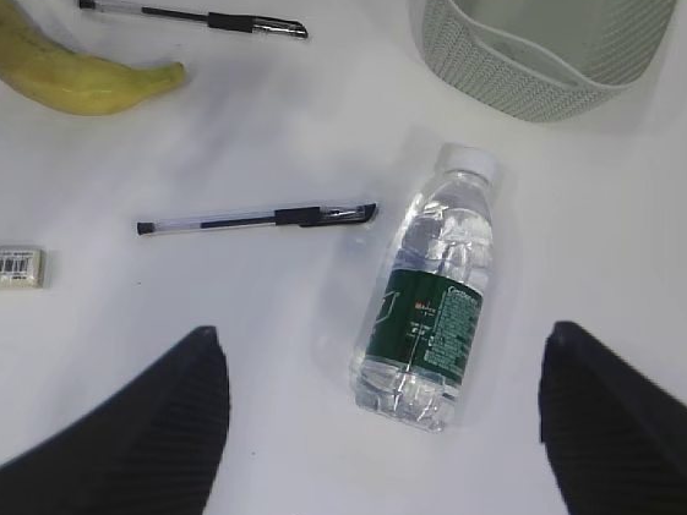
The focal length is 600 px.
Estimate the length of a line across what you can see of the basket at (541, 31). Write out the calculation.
Actual size ≈ 15.9 cm
Edges: (423, 33), (664, 33)
Apparent size = 664 − 423 = 241 px
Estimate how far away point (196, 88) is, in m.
0.41
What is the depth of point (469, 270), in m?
0.36
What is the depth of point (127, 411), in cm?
8.5
